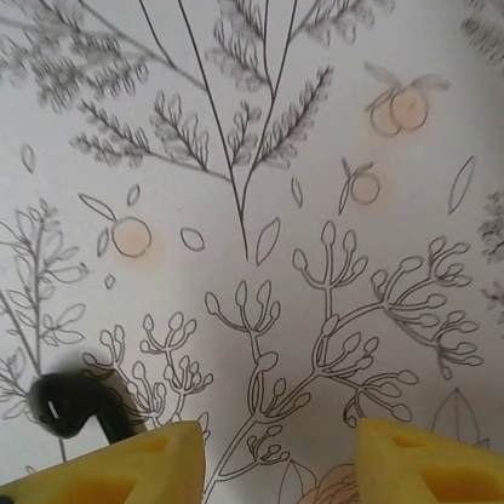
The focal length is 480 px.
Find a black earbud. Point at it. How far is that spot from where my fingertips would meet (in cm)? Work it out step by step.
Where the fingertips would meet: at (280, 441), depth: about 9.3 cm
Black earbud: at (62, 397), depth: about 10.9 cm
Ahead = object depth - fingertip depth = 10.9 - 9.3 = 1.6 cm
Right of the fingertips: about -5.0 cm
Down from the fingertips: about -0.4 cm
Distance = sqrt(ahead^2 + right^2 + down^2) = sqrt(1.6^2 + (-5.0)^2 + (-0.4)^2) = 5.3 cm
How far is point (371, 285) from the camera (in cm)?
11.4
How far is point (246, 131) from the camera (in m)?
0.105
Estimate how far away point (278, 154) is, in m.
0.107
